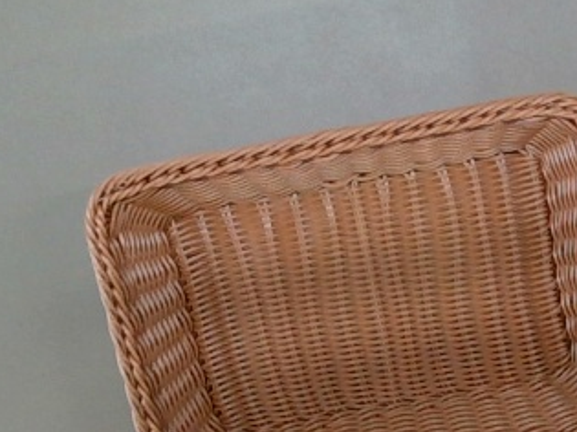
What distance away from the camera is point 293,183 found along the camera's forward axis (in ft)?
1.56

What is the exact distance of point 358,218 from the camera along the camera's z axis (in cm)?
48.3

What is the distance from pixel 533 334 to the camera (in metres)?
0.48

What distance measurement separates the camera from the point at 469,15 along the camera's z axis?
1.514 ft

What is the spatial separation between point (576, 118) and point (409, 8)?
13.2cm

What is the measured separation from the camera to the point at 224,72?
48.6cm

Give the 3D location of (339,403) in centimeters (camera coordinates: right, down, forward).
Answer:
(3.7, 13.5, 50.6)

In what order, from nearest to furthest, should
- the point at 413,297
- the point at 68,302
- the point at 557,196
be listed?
the point at 557,196, the point at 413,297, the point at 68,302

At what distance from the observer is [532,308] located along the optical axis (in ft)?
1.57

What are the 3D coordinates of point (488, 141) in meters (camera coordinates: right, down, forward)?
(0.130, -0.048, 0.450)

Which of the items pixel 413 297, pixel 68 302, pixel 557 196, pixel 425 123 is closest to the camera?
pixel 425 123

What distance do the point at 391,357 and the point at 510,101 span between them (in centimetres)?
19.7

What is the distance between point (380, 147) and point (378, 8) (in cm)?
9.8

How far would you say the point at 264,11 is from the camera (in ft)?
1.57

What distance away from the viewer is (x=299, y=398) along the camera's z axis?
1.668 feet

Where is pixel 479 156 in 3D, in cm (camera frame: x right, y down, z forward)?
(12.8, -4.0, 46.5)

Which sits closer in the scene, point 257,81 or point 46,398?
point 257,81

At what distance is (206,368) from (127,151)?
160 millimetres

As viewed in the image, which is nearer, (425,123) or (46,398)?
(425,123)

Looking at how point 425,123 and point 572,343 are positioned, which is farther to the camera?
point 572,343

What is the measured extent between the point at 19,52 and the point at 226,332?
0.760ft

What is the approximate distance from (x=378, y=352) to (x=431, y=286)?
60mm

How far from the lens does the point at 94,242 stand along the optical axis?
449mm
